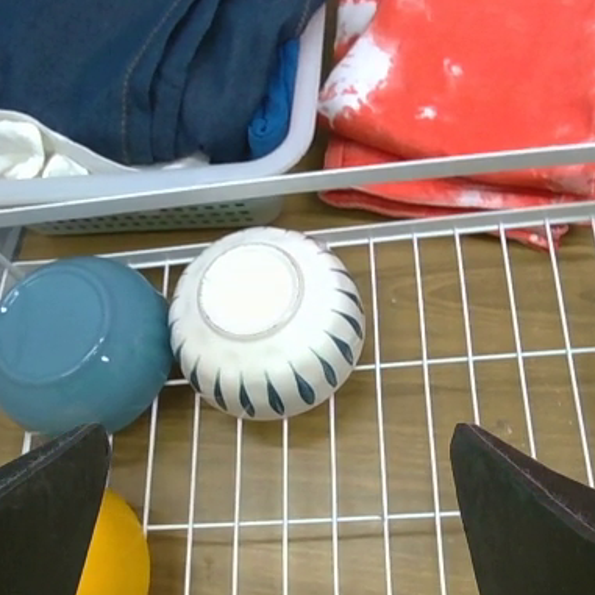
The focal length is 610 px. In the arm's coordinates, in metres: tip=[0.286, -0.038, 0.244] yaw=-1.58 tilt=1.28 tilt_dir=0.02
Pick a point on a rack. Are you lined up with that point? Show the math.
Rack: pixel (503, 374)
Spot straight below the gripper: (341, 548)
Offset right in the picture ≈ 0.106 m
Offset up in the picture ≈ 0.102 m
Picture right, in the arm's axes = (cos(yaw), sin(yaw)) = (cos(-1.58), sin(-1.58)) = (-0.009, -1.000)
Picture up, in the arm's axes = (-sin(yaw), cos(yaw)) = (1.000, -0.009)
Move = offset right × picture right + offset up × picture up = 0.106 × (-0.009, -1.000) + 0.102 × (1.000, -0.009) = (0.101, -0.107) m
New position = tip + move = (0.286, -0.038) + (0.101, -0.107) = (0.387, -0.145) m
Length of the move = √(0.101² + (-0.107)²) = 0.147 m
Lined up (within 0.02 m)? 0.147 ≥ 0.02, so no
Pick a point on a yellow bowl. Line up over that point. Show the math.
Yellow bowl: pixel (103, 591)
Spot straight below the gripper: (341, 548)
Offset right in the picture ≈ -0.109 m
Offset up in the picture ≈ -0.027 m
Picture right, in the arm's axes = (cos(yaw), sin(yaw)) = (cos(-1.58), sin(-1.58)) = (-0.009, -1.000)
Picture up, in the arm's axes = (-sin(yaw), cos(yaw)) = (1.000, -0.009)
Move = offset right × picture right + offset up × picture up = -0.109 × (-0.009, -1.000) + (-0.027) × (1.000, -0.009) = (-0.026, 0.109) m
New position = tip + move = (0.286, -0.038) + (-0.026, 0.109) = (0.260, 0.071) m
Length of the move = √((-0.026)² + 0.109²) = 0.112 m
Lined up to begin with (within 0.02 m)? 0.112 ≥ 0.02, so no
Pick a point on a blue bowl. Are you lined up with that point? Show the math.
Blue bowl: pixel (78, 345)
Spot straight below the gripper: (341, 548)
Offset right in the picture ≈ -0.132 m
Offset up in the picture ≈ 0.097 m
Picture right, in the arm's axes = (cos(yaw), sin(yaw)) = (cos(-1.58), sin(-1.58)) = (-0.009, -1.000)
Picture up, in the arm's axes = (-sin(yaw), cos(yaw)) = (1.000, -0.009)
Move = offset right × picture right + offset up × picture up = -0.132 × (-0.009, -1.000) + 0.097 × (1.000, -0.009) = (0.098, 0.131) m
New position = tip + move = (0.286, -0.038) + (0.098, 0.131) = (0.384, 0.093) m
Length of the move = √(0.098² + 0.131²) = 0.164 m
Lined up (within 0.02 m)? 0.164 ≥ 0.02, so no
